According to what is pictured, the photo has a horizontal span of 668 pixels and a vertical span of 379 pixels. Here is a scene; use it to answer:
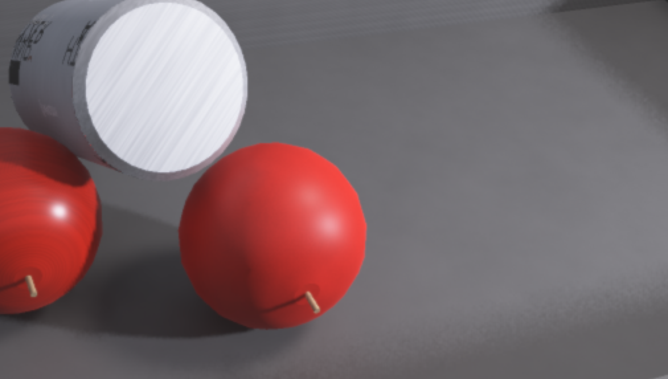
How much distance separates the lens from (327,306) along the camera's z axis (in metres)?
0.468

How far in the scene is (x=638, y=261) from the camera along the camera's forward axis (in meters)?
0.567

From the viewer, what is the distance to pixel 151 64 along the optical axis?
42.5cm

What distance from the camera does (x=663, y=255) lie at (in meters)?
0.574

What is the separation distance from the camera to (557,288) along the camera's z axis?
1.776 ft

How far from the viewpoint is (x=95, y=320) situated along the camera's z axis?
0.478 metres

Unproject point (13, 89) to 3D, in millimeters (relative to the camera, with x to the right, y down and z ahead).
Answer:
(-146, -46, 495)

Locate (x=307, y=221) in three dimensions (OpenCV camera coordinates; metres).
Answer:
(-0.011, 0.013, 0.441)

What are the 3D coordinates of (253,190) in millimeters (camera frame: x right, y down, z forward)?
(-33, 0, 443)

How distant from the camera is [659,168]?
636 millimetres

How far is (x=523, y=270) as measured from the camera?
21.56 inches

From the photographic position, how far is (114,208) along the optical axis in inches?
21.23
